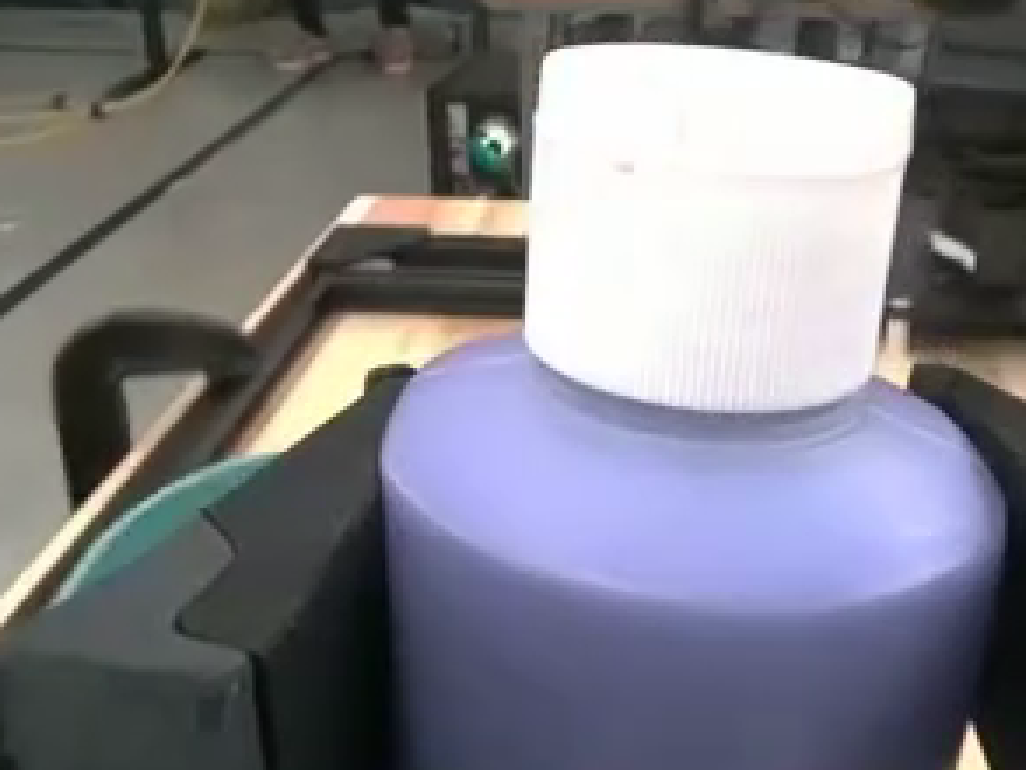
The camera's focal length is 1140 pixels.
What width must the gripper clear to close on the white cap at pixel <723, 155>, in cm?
Just about 2.5 cm.

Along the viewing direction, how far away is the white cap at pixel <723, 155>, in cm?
7.3 cm or so.

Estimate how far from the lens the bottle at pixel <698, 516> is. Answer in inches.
The bottle at pixel <698, 516> sits about 2.9 in away.

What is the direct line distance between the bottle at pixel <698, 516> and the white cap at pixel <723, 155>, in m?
Around 0.023 m.

